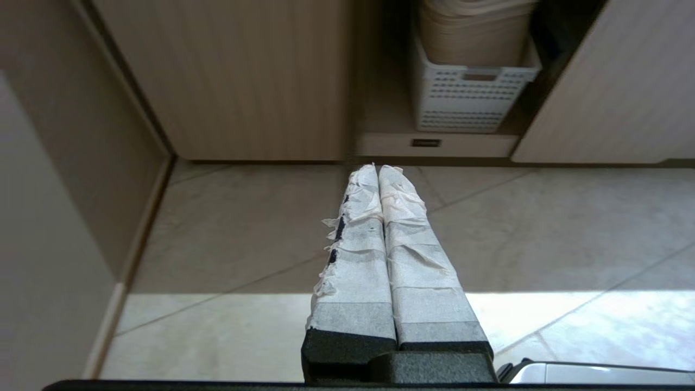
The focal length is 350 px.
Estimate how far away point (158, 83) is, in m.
0.689
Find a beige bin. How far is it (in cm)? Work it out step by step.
Location: (474, 30)
Edge pixels: (420, 33), (526, 33)
Apparent size = 526 − 420 = 106 px
Actual size ≈ 22.5 cm
Distance = focal length × actual size / apparent size = 350 × 22.5 / 106 = 74.3 cm
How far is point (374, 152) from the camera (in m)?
0.903
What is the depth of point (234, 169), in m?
0.932
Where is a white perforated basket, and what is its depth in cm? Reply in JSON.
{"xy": [464, 95], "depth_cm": 82.4}
